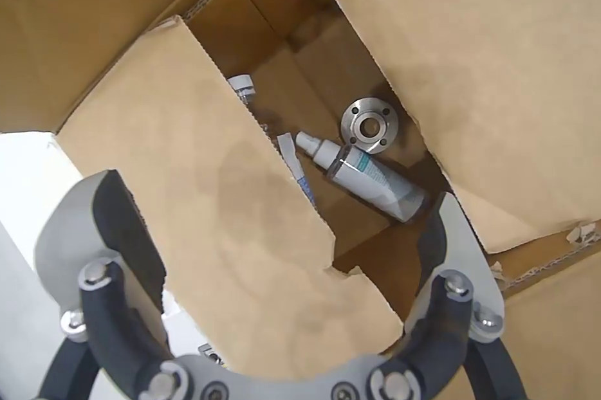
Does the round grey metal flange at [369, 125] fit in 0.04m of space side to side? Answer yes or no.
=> No
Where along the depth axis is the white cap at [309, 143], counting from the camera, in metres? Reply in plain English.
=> Seen from the camera, the white cap at [309, 143] lies at a depth of 0.30m.
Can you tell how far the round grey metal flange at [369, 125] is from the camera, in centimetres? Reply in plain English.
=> Measured from the camera, the round grey metal flange at [369, 125] is 29cm away.
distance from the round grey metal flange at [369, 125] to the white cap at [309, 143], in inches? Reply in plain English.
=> The estimated distance from the white cap at [309, 143] to the round grey metal flange at [369, 125] is 2in.
